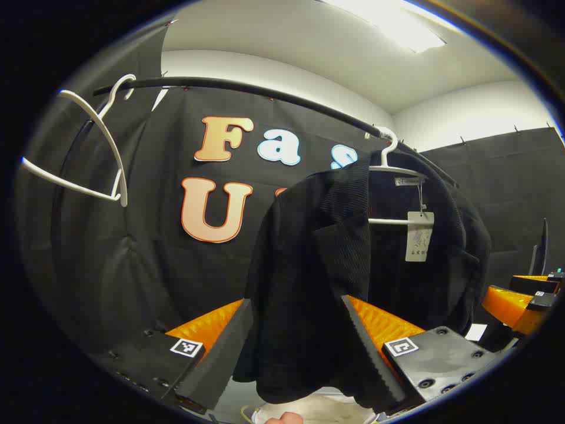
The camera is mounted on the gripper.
Measured from the camera, the farther of the point at (x=152, y=239) and the black rail at (x=249, y=86) is the point at (x=152, y=239).
The depth of the black ribbed jacket at (x=326, y=235) is 245 millimeters.
Seen from the camera, the paper tag at (x=419, y=237) lies at a depth of 238 millimeters.
